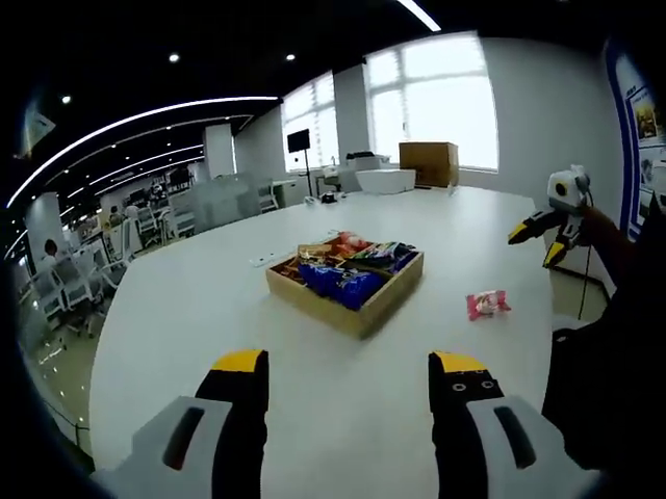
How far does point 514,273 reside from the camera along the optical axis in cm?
34.9

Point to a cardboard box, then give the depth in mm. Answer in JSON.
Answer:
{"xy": [427, 164], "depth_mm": 1639}

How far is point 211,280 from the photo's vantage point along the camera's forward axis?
0.433m

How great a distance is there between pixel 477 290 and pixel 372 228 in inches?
16.16

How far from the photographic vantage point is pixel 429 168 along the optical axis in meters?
1.639

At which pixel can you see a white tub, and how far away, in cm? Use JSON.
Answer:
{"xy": [385, 181], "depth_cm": 128.0}

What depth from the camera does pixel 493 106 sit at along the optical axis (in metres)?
1.467

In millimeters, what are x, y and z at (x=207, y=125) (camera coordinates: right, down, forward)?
(-3389, -3137, 3906)

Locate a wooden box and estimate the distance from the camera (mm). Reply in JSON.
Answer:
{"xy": [350, 303], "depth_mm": 246}

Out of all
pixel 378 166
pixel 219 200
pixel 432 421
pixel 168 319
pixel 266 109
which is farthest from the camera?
pixel 266 109

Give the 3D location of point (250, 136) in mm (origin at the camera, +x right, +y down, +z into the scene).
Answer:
(-2596, -3171, 4966)

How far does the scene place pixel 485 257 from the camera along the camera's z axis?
429 mm

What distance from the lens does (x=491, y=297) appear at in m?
0.267

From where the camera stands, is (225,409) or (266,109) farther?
(266,109)

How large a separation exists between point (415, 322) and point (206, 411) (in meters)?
0.276

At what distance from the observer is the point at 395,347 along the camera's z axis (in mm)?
242

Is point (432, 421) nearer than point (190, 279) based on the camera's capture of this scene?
Yes

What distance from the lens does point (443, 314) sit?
284 millimetres

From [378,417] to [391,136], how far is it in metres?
2.976

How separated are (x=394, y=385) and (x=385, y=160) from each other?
2.572 m
